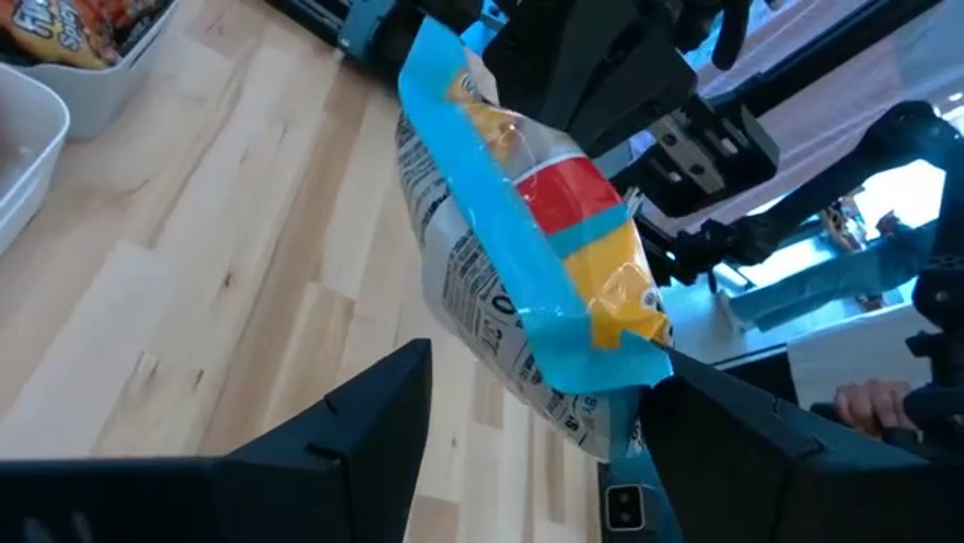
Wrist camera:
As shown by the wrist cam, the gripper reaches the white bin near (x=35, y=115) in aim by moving up.
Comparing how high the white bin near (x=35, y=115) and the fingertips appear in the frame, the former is higher.
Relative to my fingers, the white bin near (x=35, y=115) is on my left.
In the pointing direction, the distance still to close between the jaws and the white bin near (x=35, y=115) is 19.0cm.
